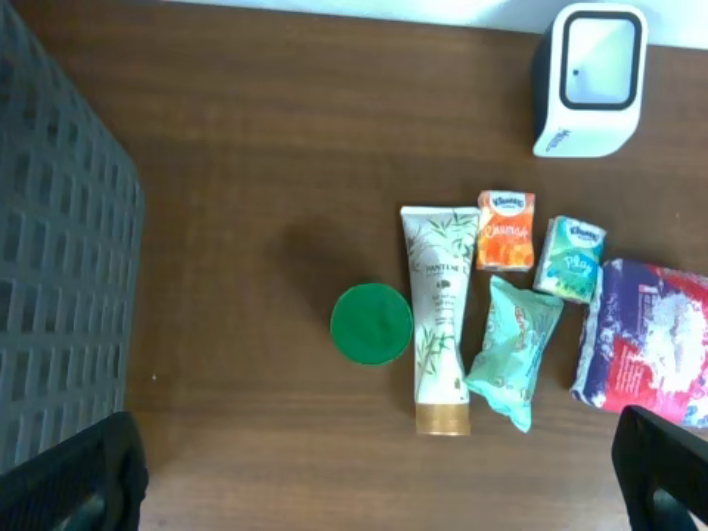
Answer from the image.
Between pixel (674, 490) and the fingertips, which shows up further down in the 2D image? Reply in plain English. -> Pixel (674, 490) is further down in the 2D image.
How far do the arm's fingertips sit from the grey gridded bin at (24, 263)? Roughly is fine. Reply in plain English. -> Distance from the claw tips to the grey gridded bin at (24, 263) is estimated at 27 cm.
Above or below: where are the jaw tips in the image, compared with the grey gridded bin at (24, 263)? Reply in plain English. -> In the image, the jaw tips are below the grey gridded bin at (24, 263).
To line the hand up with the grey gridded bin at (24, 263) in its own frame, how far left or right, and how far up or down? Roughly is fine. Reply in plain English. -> To line the gripper up with the grey gridded bin at (24, 263) in its own frame, it should move 20 cm to the left and 4 cm down.
